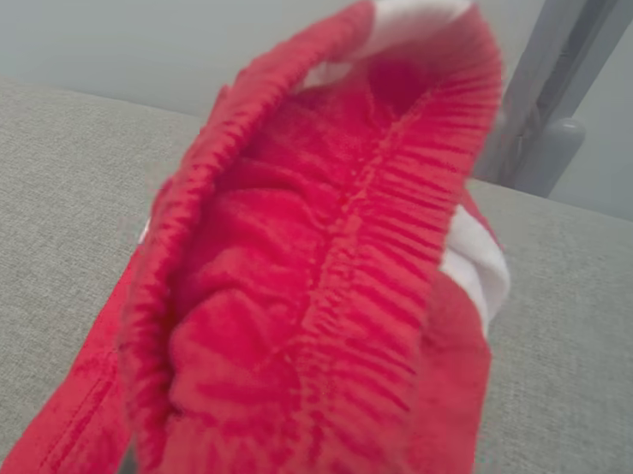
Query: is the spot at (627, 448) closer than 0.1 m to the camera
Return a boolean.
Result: False
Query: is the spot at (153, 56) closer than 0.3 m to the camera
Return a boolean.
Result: False
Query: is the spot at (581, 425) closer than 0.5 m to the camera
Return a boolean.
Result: True
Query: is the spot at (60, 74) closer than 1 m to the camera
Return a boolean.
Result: True
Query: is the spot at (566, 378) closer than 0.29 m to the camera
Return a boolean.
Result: True
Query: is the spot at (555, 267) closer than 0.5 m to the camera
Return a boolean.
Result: True
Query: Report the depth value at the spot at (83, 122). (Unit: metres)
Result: 0.291 m.
